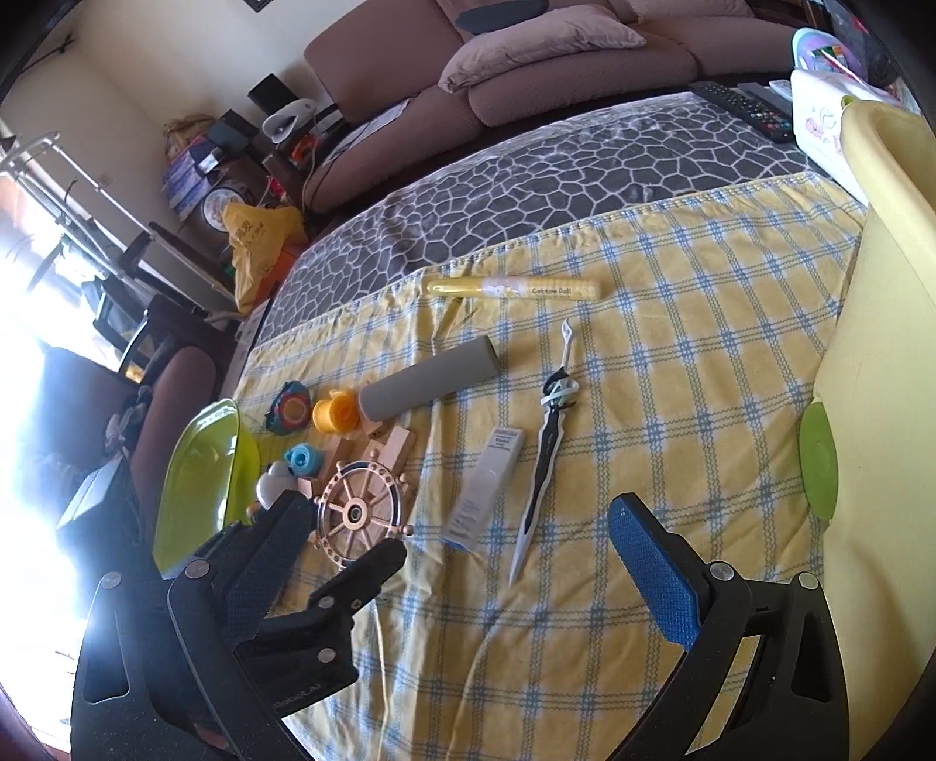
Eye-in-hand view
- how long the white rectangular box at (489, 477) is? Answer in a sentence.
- My estimate is 3.0 inches.
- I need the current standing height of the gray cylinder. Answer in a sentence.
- It's 1.2 inches tall.
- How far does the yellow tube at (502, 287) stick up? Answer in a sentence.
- Its top is 0.6 inches up.
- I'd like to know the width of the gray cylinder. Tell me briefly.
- About 1.0 inches.
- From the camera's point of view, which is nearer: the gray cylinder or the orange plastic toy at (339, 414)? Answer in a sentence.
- The gray cylinder is closer to the camera.
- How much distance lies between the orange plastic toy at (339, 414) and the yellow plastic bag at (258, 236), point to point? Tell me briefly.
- About 35.6 inches, straight-line.
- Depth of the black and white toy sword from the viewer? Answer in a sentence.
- It's roughly 8.1 inches from the lens.
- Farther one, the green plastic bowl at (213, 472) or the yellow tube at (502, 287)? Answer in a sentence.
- The green plastic bowl is deeper.
